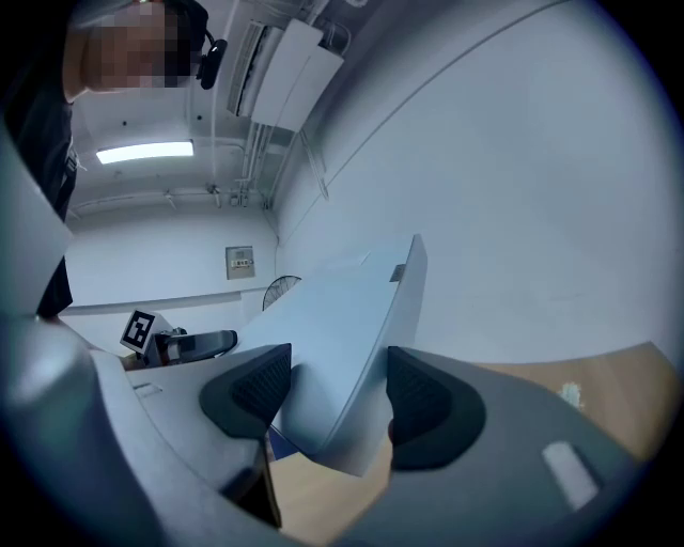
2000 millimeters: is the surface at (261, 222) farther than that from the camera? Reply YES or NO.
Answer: YES
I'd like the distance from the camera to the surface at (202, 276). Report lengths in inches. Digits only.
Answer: 81.7
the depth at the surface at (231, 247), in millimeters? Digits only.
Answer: 2402
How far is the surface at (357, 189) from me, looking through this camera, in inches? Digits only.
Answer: 41.7
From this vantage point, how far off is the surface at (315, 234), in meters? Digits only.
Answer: 1.620
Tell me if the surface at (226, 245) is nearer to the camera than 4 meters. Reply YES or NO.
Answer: YES
